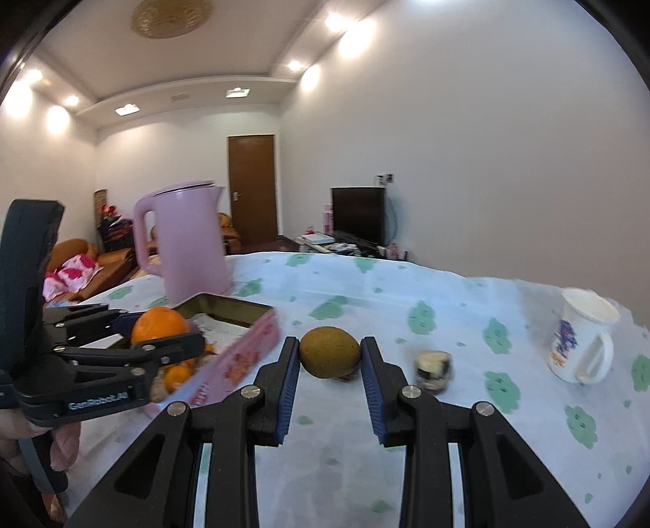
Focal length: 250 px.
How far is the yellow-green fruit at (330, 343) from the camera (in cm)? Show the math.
True size ≈ 2.4 cm
Opposite edges: (330, 326), (330, 377)
Size in pixels = 377 - 326 = 51 px
Distance from the camera = focal length × true size / size in pixels = 250 × 2.4 / 51 = 11.8 cm
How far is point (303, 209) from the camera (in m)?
3.380
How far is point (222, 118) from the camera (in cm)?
347.9
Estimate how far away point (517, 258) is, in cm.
99.3
